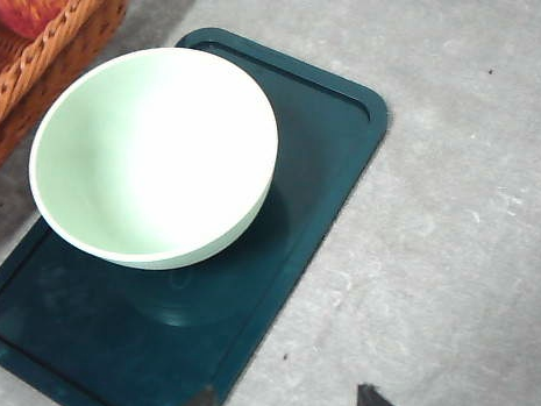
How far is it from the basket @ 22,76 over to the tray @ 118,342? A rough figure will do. 7 inches
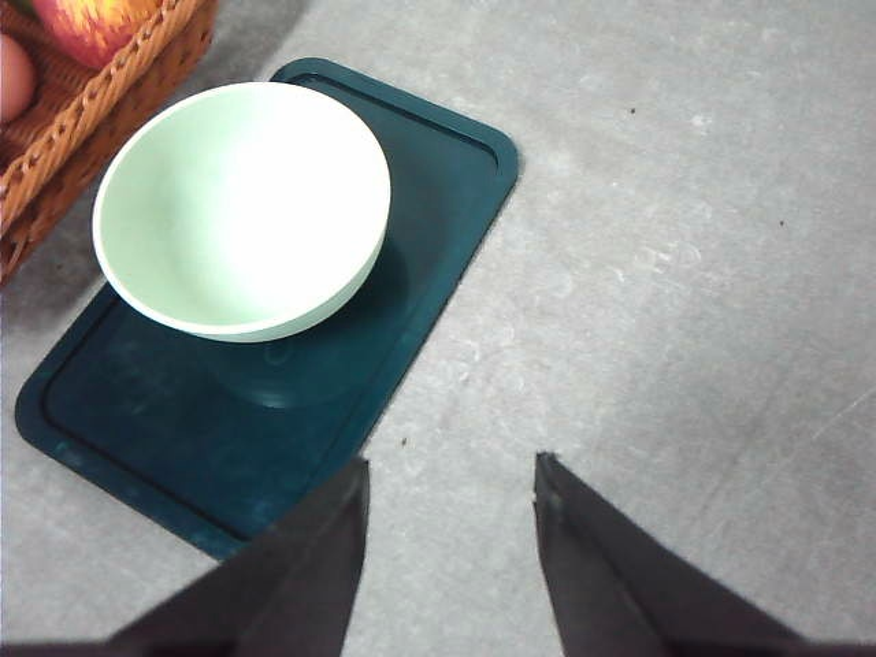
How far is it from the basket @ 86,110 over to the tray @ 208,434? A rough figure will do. 7 inches
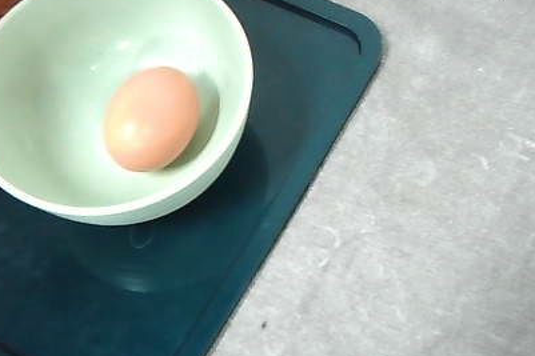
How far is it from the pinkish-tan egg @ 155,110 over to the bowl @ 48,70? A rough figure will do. 3 inches
